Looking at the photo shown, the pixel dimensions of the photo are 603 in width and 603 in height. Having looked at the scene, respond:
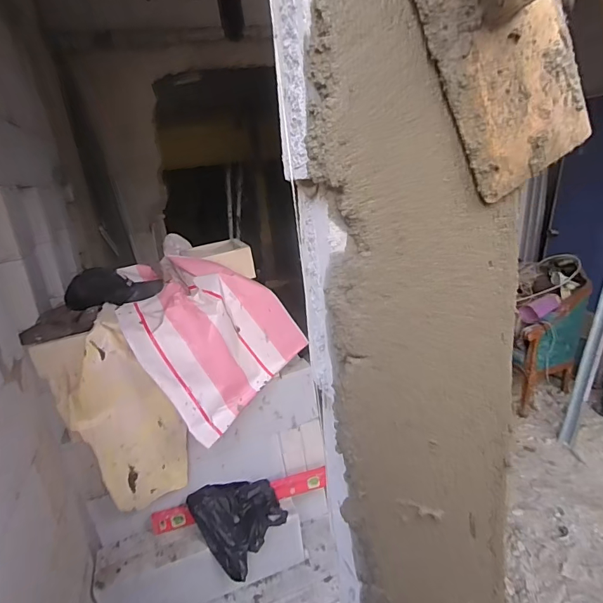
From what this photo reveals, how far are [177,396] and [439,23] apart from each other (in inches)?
41.95

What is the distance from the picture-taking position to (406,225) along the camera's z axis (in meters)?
0.34

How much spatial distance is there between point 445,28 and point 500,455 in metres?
0.38

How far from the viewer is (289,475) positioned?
145.2cm

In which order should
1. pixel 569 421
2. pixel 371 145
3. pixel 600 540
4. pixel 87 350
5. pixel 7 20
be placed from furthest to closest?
pixel 569 421, pixel 600 540, pixel 7 20, pixel 87 350, pixel 371 145

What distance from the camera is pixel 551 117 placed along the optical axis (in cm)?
34.1

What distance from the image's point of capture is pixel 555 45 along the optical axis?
1.061ft

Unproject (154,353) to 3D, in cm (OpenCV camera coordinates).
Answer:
(-39.2, 13.9, 115.0)

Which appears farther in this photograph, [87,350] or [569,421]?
[569,421]

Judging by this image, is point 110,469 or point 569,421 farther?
point 569,421

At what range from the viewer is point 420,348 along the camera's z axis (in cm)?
36.3

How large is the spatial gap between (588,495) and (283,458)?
1582 mm

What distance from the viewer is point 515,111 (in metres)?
0.33

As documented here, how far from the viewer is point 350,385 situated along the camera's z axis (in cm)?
35.6

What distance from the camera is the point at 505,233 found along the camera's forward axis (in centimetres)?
37.0

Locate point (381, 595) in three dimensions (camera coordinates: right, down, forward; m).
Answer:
(0.079, 0.291, 0.430)

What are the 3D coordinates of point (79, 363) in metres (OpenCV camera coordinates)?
(-0.589, 0.164, 1.144)

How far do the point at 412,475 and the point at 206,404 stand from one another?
879 mm

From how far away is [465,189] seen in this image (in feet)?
1.13

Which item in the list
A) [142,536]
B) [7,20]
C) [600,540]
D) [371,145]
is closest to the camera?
[371,145]

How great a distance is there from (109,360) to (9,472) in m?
0.35

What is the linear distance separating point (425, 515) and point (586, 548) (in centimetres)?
192.3

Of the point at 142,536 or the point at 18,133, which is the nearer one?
the point at 142,536
